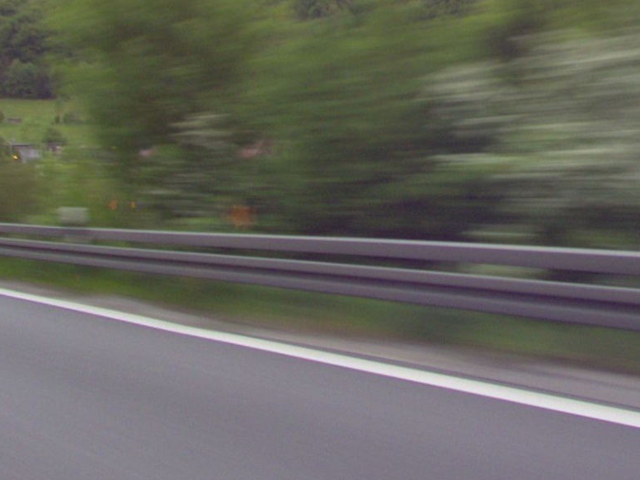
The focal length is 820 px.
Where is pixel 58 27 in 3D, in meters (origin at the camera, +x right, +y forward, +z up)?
(-4.58, 15.52, 3.71)

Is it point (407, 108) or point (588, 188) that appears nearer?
point (588, 188)

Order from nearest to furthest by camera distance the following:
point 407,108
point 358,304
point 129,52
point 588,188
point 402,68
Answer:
1. point 358,304
2. point 588,188
3. point 407,108
4. point 402,68
5. point 129,52

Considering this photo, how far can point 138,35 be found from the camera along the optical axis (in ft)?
52.1

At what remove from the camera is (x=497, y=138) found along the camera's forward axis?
37.7 feet

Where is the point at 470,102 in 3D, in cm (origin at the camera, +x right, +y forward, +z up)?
(204, 1099, 182)

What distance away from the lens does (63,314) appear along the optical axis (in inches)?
480

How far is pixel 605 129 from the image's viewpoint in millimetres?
11168

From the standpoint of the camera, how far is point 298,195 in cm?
1411

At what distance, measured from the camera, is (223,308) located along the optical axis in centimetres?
1109

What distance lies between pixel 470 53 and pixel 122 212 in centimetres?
839

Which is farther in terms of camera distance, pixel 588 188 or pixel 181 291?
pixel 181 291

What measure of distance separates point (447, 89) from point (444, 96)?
0.24 m

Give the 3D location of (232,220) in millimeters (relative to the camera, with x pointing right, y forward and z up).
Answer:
(-1524, 15549, 357)

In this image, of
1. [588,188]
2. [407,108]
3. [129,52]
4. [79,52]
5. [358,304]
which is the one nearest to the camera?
[358,304]

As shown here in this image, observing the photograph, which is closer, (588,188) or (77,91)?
(588,188)

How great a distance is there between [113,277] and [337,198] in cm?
383

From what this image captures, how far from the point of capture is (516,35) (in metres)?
12.5

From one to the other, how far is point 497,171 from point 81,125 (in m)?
9.62

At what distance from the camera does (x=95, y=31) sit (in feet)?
51.0

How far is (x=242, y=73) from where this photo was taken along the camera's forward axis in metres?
17.0

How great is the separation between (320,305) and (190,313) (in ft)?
8.30

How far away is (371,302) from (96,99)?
10.3 meters
